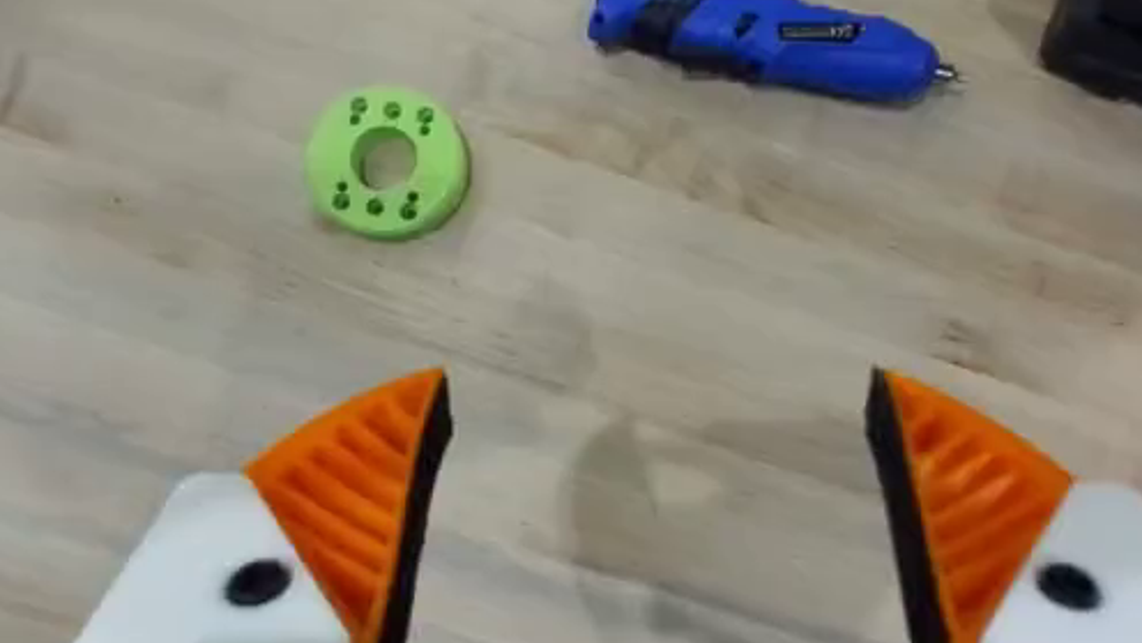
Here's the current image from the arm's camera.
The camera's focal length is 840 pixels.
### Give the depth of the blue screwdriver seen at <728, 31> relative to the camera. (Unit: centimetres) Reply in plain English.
About 48.2 centimetres.

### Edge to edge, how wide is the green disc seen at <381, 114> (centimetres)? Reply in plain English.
The green disc seen at <381, 114>: about 9.2 centimetres.

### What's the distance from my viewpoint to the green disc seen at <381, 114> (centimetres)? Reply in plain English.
It's 48.6 centimetres away.

